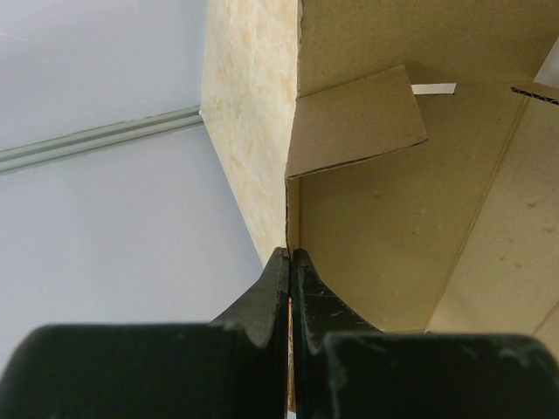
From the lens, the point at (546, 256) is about one hundred eighty-three millimetres away.
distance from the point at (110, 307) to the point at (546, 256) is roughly six hundred forty-three millimetres
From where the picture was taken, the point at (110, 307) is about six hundred forty-eight millimetres away.
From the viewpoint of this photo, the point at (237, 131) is five hundred sixty-nine millimetres away.
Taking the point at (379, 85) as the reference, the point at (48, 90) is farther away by four hundred forty-seven millimetres.
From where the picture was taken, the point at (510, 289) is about two hundred six millimetres away.
